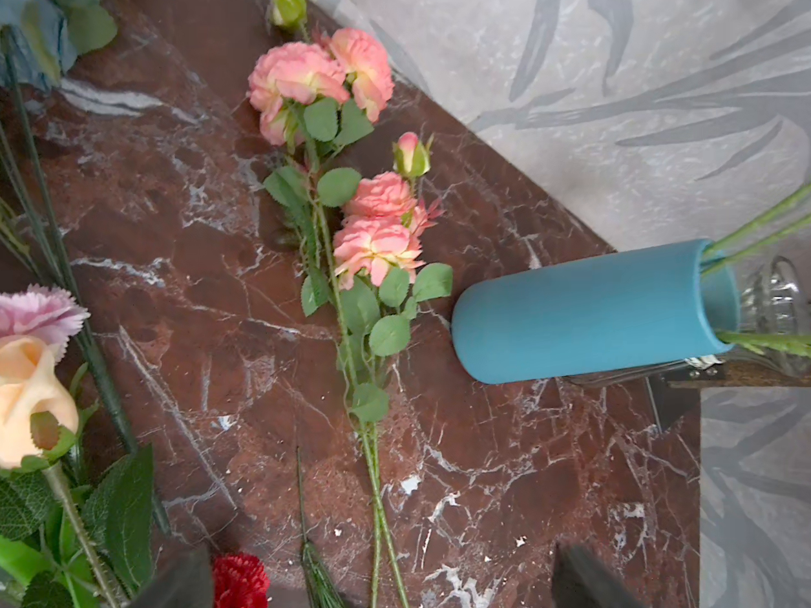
open gripper how much for the blue vase in m?

0.082 m

What distance separates the red carnation from the camera in m?

0.265 m

Not the pixel distance, the real one: how far is the blue vase located at column 628, row 309 from the red carnation located at column 240, row 581 in m?

0.303 m

